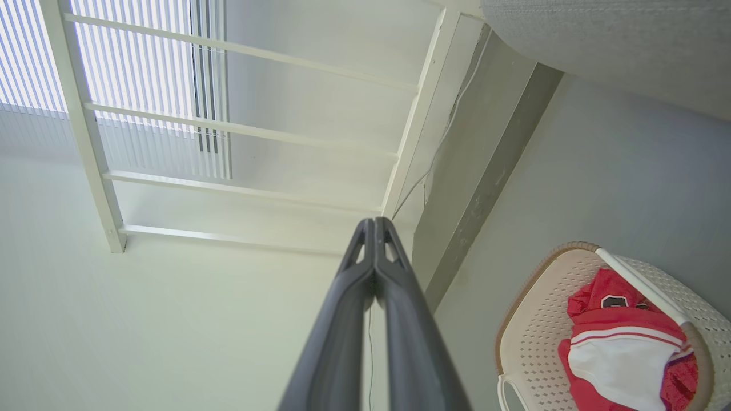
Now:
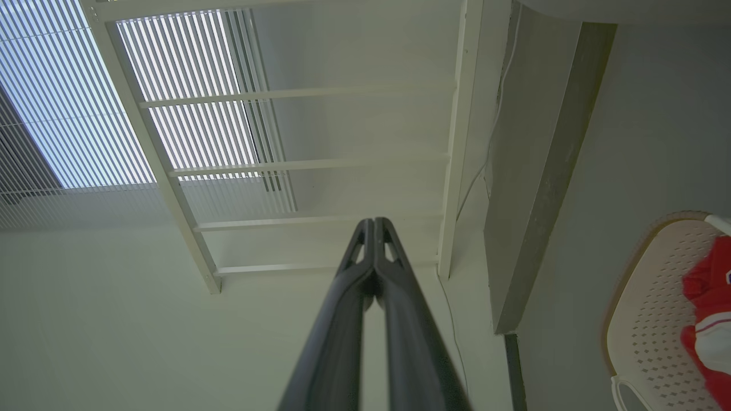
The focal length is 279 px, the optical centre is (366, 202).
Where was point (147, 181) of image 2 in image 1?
[55, 109]
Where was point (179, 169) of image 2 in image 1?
[98, 102]
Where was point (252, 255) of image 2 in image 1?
[169, 217]
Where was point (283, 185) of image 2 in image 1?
[221, 148]
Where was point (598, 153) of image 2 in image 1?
[523, 182]
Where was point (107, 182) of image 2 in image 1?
[2, 99]
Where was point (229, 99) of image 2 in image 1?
[177, 38]
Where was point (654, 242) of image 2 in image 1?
[553, 264]
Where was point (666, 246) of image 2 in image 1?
[562, 269]
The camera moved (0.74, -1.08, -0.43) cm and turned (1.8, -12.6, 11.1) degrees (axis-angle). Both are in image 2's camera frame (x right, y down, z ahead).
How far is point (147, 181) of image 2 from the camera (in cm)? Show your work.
Same point in image 1: (55, 109)
Lens distortion: too large to triangulate
Depth ~ 106.0 cm
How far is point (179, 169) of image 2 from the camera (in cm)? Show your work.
Same point in image 1: (98, 102)
Lens distortion: too large to triangulate
Depth ~ 83.4 cm
